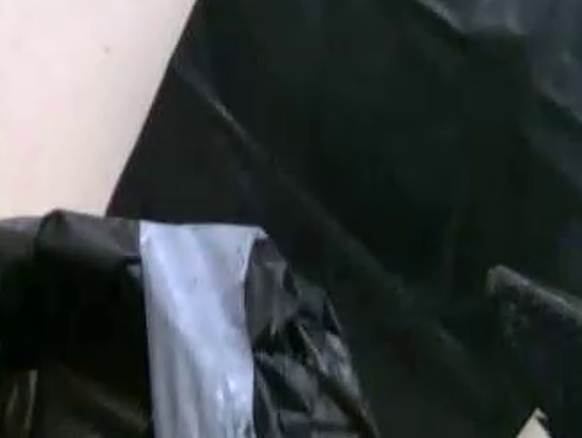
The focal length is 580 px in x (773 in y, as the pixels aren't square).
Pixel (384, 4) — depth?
About 40.7 centimeters.
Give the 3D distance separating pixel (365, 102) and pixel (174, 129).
About 14.9 centimeters.
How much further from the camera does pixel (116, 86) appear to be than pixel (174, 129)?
About 7.5 centimeters.
